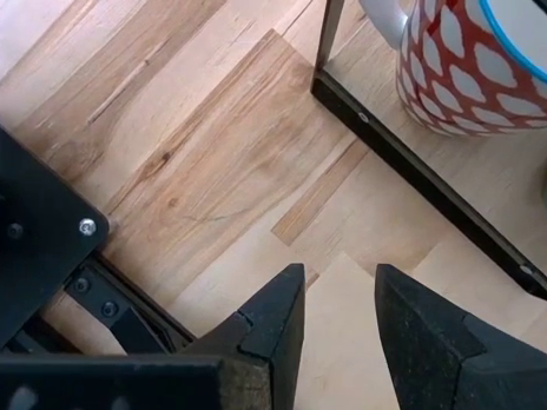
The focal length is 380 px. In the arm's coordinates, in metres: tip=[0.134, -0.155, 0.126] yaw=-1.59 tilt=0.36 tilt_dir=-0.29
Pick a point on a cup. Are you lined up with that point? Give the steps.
Cup: at (498, 77)
Spot straight below the gripper: (305, 243)
Gap right in the picture ≈ 0.045 m
Gap up in the picture ≈ 0.060 m
Picture right, in the arm's axes = (cos(yaw), sin(yaw)) = (cos(-1.59), sin(-1.59)) = (-0.019, -1.000)
Picture up, in the arm's axes = (-sin(yaw), cos(yaw)) = (1.000, -0.019)
Move = gap right × picture right + gap up × picture up = 0.045 × (-0.019, -1.000) + 0.060 × (1.000, -0.019) = (0.059, -0.046) m
Target = tip + move = (0.134, -0.155) + (0.059, -0.046) = (0.193, -0.201) m
Length of the move = √(0.059² + (-0.046)²) = 0.075 m
Lined up (within 0.02 m)? 0.075 ≥ 0.02, so no
